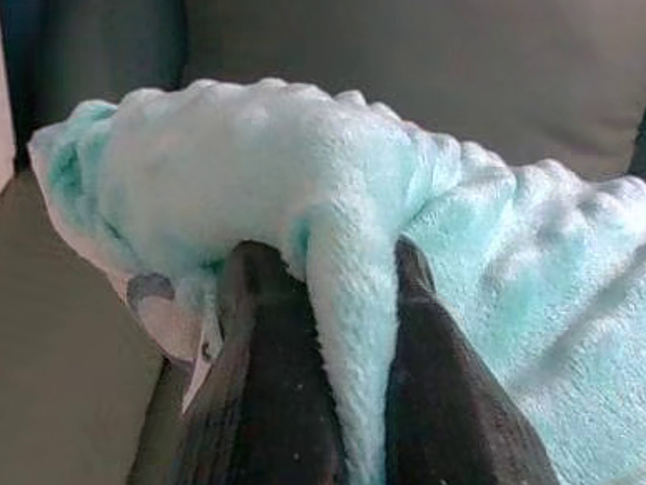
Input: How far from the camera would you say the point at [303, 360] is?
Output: ~2.6 inches
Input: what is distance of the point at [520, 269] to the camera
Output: ~4.7 inches
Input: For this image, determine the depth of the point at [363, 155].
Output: ~3.4 inches
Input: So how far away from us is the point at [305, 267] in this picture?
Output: ~3.0 inches
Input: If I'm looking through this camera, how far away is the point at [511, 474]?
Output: ~2.3 inches
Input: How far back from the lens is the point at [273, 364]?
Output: ~2.6 inches
